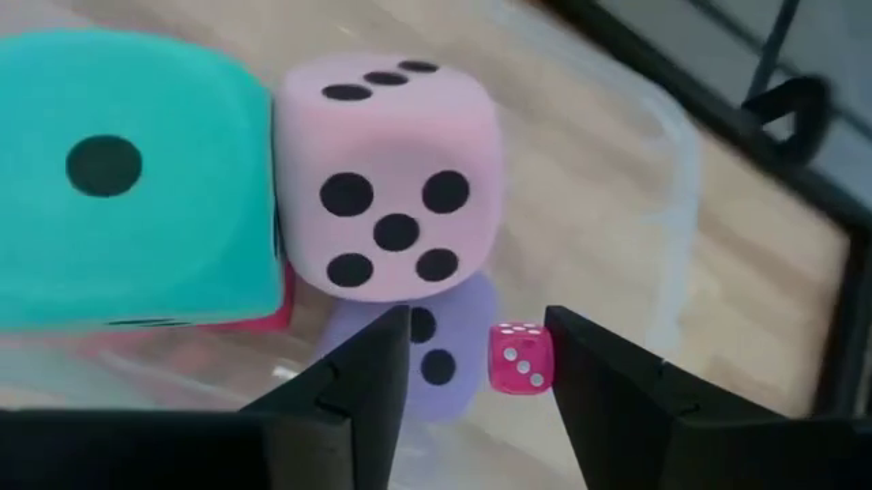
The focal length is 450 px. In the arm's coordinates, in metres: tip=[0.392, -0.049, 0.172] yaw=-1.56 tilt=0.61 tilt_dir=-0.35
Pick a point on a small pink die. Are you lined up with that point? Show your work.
Small pink die: pixel (518, 357)
Spot straight below the gripper: (479, 321)
Offset right in the image ~ 0.005 m
Offset up in the image ~ -0.009 m
Image right, in the arm's axes = (cos(yaw), sin(yaw)) = (cos(-1.56), sin(-1.56)) = (0.011, -1.000)
Image up, in the arm's axes = (-sin(yaw), cos(yaw)) = (1.000, 0.011)
Move = offset right * image right + offset up * image up = 0.005 * (0.011, -1.000) + (-0.009) * (1.000, 0.011) = (-0.009, -0.005) m
Goal = tip + move = (0.392, -0.049) + (-0.009, -0.005) = (0.383, -0.054) m
Length of the move = sqrt((-0.009)**2 + (-0.005)**2) = 0.010 m
Lined up (within 0.02 m)? 0.010 < 0.02, so yes
